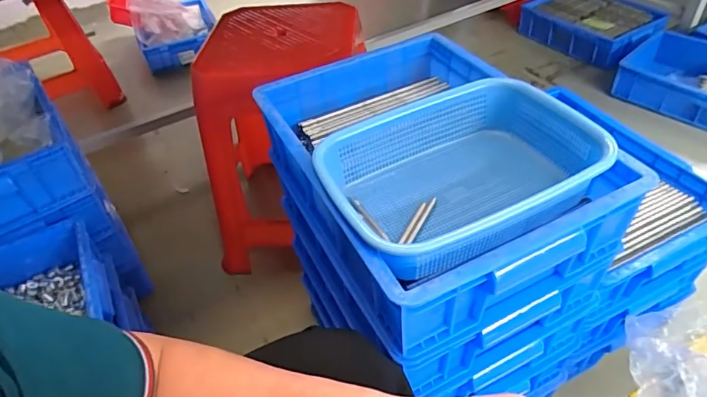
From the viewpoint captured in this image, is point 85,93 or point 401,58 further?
point 85,93

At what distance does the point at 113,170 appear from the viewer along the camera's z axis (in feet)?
4.837

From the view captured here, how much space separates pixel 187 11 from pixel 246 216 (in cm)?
112.4

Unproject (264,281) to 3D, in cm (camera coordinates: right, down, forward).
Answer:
(-19.9, 18.6, 105.1)

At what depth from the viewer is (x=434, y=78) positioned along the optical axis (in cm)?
73.1

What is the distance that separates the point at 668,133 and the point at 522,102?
40.54 inches

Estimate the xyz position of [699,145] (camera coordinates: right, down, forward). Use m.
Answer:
(0.937, -0.143, 1.271)

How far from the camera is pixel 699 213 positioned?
72.0cm

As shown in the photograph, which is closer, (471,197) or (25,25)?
(471,197)

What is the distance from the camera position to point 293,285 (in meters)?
1.036

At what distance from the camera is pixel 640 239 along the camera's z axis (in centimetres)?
69.4

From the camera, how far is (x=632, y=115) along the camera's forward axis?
1.409 meters

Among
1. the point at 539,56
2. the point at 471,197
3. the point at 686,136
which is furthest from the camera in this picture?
the point at 539,56

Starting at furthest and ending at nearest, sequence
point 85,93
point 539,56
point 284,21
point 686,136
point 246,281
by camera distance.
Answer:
point 539,56
point 85,93
point 686,136
point 246,281
point 284,21

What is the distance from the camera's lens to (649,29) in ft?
5.054

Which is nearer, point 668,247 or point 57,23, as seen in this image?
point 668,247

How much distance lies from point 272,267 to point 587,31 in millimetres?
1321

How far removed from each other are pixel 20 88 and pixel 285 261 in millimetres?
596

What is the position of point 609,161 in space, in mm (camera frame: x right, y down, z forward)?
(251, -36, 460)

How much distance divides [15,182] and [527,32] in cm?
165.9

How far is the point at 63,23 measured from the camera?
1320 mm

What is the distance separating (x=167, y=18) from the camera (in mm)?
1660

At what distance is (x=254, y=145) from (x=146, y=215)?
0.447m
